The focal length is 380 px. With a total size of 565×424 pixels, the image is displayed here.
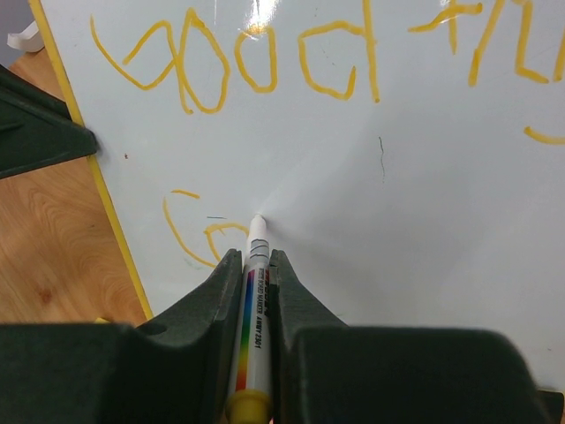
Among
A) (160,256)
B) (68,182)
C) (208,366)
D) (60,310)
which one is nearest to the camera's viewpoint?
(208,366)

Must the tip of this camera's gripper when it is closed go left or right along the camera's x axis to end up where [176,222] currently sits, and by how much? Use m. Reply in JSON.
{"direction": "left", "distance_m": 0.051}

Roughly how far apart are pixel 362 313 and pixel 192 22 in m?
0.169

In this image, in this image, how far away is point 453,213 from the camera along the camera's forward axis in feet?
0.564

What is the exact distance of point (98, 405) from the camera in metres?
0.033

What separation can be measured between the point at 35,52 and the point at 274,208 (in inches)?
20.55

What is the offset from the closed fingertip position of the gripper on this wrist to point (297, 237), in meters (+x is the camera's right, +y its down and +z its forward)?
(0.017, -0.005, 0.051)

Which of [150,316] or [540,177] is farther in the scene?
[150,316]

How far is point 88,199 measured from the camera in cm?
38.3

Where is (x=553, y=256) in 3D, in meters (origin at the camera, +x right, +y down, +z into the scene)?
(0.120, 0.020, 0.170)

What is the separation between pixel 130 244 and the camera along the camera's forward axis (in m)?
0.233

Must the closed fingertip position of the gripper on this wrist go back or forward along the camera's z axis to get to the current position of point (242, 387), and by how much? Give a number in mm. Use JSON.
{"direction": "back", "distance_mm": 69}

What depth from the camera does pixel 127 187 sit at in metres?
0.211

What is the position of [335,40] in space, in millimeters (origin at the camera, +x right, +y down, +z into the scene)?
(21, -68, 149)

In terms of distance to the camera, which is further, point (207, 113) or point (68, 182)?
point (68, 182)

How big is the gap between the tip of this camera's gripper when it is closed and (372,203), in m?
0.064

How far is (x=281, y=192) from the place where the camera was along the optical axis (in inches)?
7.44

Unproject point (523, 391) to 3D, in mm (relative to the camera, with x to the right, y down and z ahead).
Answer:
(20, 15, 32)

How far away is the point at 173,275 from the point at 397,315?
0.135 m

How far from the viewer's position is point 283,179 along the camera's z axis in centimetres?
18.5

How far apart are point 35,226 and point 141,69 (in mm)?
296

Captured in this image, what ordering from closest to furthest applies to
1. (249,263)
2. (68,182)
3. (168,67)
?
(249,263) < (168,67) < (68,182)

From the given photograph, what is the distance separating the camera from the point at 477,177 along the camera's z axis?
0.530ft

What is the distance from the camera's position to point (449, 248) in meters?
0.181

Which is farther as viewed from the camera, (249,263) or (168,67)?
(168,67)

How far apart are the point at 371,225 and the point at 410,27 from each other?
0.087m

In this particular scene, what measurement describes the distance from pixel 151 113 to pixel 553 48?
0.168 meters
